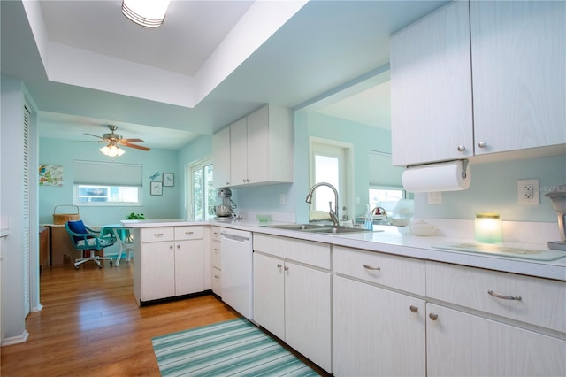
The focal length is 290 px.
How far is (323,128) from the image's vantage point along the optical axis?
4.11 m

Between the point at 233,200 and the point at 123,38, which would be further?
the point at 233,200

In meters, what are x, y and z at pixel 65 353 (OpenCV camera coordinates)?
(-1.56, 1.18, 2.05)

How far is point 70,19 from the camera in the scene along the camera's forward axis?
208 cm

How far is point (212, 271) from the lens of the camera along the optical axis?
3.31 m

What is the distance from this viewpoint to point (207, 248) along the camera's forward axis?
3348 millimetres

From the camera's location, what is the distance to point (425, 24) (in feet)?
4.86

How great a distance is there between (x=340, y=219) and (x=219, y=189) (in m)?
1.82

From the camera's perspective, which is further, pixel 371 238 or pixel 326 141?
pixel 326 141

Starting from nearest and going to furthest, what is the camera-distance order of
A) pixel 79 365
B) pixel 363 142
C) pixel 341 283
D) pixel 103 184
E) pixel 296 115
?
pixel 341 283 < pixel 79 365 < pixel 296 115 < pixel 363 142 < pixel 103 184

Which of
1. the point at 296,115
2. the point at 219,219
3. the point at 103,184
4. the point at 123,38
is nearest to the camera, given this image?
the point at 123,38

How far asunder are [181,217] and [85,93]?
4555 mm

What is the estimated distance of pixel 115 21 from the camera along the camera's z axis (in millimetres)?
2129

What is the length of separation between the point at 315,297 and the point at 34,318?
274cm

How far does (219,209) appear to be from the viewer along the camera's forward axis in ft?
12.3

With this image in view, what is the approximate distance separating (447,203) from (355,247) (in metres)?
0.65

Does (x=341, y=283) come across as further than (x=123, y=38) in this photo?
No

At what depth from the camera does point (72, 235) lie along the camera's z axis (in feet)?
16.2

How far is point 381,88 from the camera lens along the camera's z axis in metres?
3.25

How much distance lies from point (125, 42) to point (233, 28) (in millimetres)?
953

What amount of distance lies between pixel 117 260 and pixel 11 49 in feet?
13.6

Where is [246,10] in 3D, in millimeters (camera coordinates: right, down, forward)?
(-258, -1255, 2014)

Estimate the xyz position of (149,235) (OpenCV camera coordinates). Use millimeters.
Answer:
(-1414, 503, 3039)
